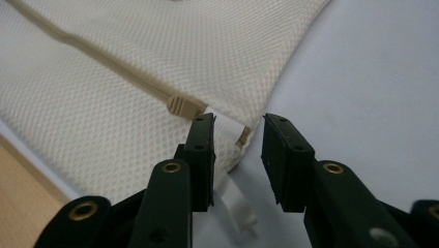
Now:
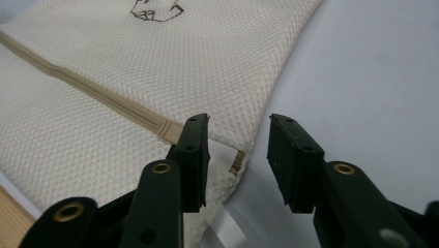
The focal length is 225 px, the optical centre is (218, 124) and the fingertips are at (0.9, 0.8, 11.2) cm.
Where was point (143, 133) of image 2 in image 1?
[154, 103]
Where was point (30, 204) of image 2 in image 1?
[40, 160]
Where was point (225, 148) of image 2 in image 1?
[233, 123]
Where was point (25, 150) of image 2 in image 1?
[37, 110]
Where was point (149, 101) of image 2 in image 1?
[162, 74]
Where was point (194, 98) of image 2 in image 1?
[205, 75]
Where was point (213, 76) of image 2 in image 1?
[225, 57]
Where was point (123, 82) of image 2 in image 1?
[137, 53]
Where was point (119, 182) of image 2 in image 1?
[129, 147]
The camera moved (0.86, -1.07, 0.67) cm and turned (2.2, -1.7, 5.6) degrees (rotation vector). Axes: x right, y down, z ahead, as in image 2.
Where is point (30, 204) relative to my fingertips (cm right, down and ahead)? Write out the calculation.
Same point in image 1: (40, 160)
Lens distortion: small
With the camera's turn undone = (40, 160) rotated by (-2.2, 1.7, -5.6) degrees = (54, 185)
Disparity in x = 54 − 30 = 24 px
Pixels from centre = 54 − 218 = -164 px
Depth = (focal length × move right − pixels from centre × move ahead) / disparity = (225 × 0.86 − (-164) × 0.67) / 24 = (193.5 − (-109.88)) / 24 = 303.38 / 24 = 12.6 cm
Right of the camera = (x − centre x) × depth / focal length = (30 − 218) × 12.6 / 225 = -10.5 cm
Down from the camera = (y − centre y) × depth / focal length = (204 − 124) × 12.6 / 225 = 4.5 cm
From the fingertips = (right, down, depth) − fingertips = (-10.5, 4.5, 12.6) − (0.9, 0.8, 11.2) = (-11.4, 3.7, 1.4) cm
Is that point where the fingertips would close? no
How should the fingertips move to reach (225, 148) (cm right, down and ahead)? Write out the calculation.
Same point in image 1: (233, 123)
Lens distortion: small
With the camera's turn undone = (233, 123) rotated by (-2.2, 1.7, -5.6) degrees = (240, 130)
Disparity in y = 130 − 148 = -18 px
Pixels from centre = 130 − 124 = 6 px
Depth = (focal length × move down − pixels from centre × move ahead) / disparity = (225 × (-1.07) − 6 × 0.67) / (-18) = (-240.75 − 4.02) / (-18) = -244.77 / (-18) = 13.6 cm
Right of the camera = (x − centre x) × depth / focal length = (225 − 218) × 13.6 / 225 = 0.4 cm
Down from the camera = (y − centre y) × depth / focal length = (148 − 124) × 13.6 / 225 = 1.5 cm
From the fingertips = (right, down, depth) − fingertips = (0.4, 1.5, 13.6) − (0.9, 0.8, 11.2) = (-0.5, 0.7, 2.4) cm
Is that point where the fingertips would close? no
